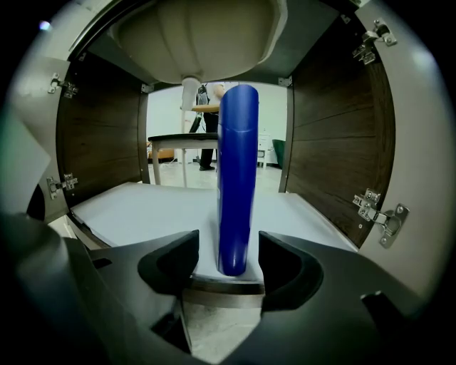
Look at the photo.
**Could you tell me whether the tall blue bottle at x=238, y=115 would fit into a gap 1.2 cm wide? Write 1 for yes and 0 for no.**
0

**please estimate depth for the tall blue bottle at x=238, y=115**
That's 2.9 in.

